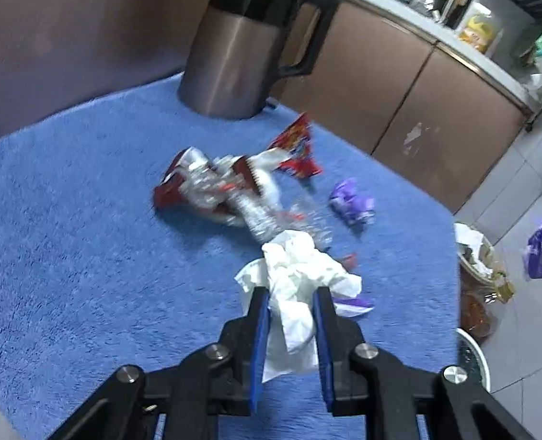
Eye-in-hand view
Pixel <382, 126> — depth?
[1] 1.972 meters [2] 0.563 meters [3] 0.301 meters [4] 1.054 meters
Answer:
4
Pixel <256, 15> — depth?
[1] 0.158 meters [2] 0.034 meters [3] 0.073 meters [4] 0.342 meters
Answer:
4
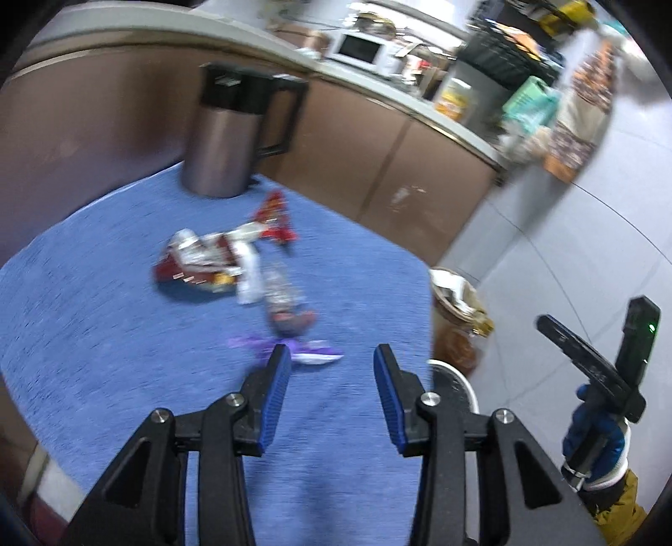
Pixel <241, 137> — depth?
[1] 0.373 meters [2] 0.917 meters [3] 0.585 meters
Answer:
1
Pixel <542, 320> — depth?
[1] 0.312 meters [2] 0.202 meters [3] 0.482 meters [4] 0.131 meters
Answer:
2
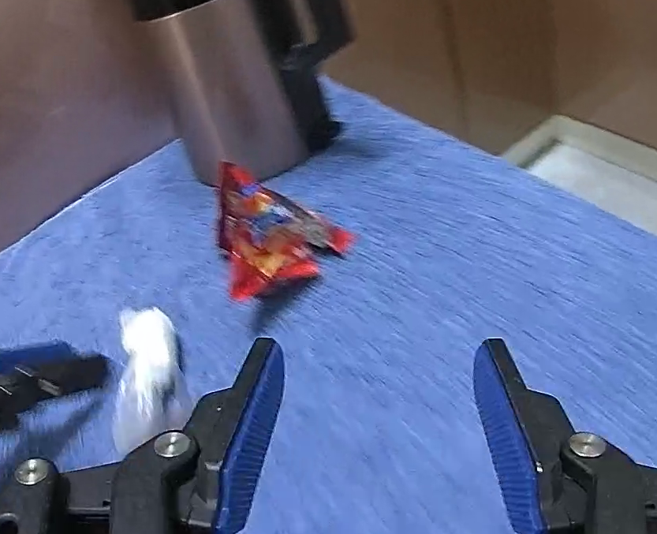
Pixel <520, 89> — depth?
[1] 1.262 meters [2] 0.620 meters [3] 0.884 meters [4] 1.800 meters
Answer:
3
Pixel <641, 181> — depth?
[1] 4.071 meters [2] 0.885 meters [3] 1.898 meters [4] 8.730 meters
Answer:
2
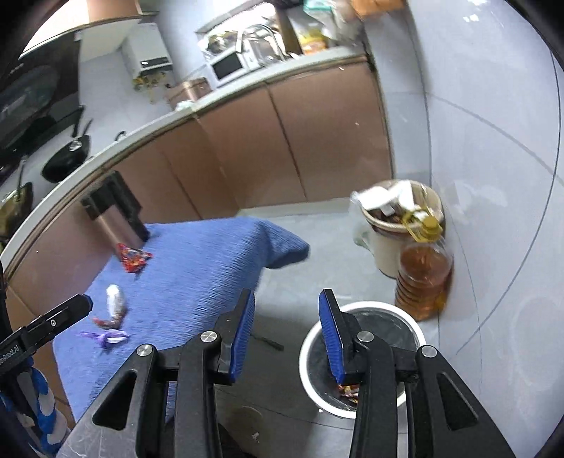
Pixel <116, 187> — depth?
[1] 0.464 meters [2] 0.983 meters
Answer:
1
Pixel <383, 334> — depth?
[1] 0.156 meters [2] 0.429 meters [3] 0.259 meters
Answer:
2
